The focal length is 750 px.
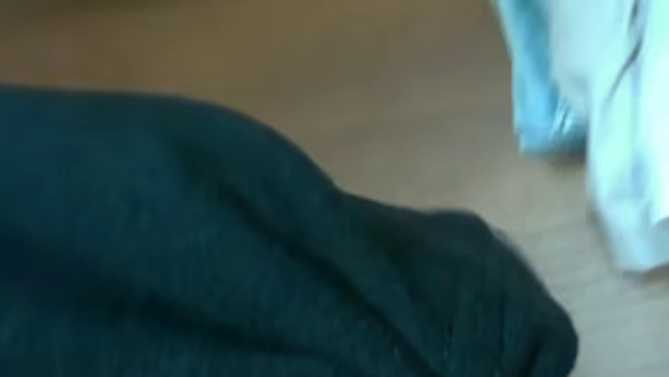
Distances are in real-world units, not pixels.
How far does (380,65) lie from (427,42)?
0.040 m

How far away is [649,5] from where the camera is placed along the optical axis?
0.411 meters

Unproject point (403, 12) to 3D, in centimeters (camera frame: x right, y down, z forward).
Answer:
(5.5, -13.8, 58.3)

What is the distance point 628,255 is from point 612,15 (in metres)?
0.147

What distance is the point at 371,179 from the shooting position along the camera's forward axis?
1.795ft

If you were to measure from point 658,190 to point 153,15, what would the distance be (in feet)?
1.501

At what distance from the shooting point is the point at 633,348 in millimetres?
447

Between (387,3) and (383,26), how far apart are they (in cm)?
2.1

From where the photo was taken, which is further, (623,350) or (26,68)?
(26,68)

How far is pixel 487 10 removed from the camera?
21.98 inches

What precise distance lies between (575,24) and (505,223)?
143 mm

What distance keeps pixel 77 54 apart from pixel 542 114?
41.3 centimetres

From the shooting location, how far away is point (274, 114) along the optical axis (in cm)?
59.3

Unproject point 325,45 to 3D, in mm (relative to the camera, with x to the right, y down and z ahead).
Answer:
(-5, -114, 598)

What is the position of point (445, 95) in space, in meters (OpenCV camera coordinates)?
(0.083, -0.068, 0.548)

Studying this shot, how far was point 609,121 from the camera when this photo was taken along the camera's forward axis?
1.379ft

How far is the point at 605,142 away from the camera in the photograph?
423 mm

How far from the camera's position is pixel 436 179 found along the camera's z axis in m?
0.529

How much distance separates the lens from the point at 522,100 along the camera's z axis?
19.40 inches
